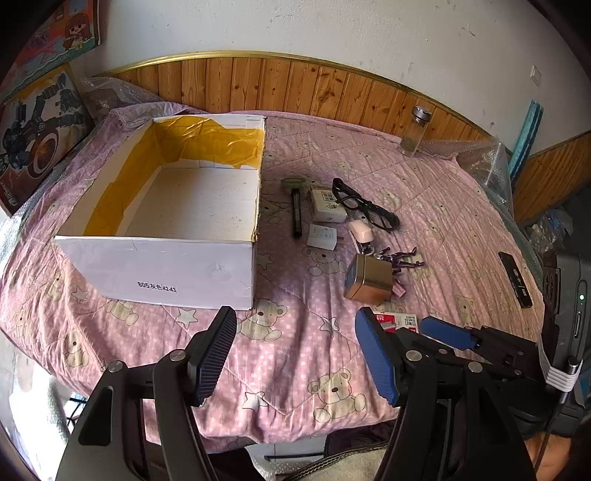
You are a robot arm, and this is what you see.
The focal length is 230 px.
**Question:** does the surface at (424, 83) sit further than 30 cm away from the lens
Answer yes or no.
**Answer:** Yes

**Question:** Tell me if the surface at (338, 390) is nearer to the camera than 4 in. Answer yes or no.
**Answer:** No

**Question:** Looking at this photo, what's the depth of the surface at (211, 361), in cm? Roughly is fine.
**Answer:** 8 cm

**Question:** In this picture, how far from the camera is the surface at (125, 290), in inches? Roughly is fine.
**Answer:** 8 in

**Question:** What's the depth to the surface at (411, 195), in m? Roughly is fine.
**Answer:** 0.50 m

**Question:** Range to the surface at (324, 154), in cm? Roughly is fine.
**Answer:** 54 cm

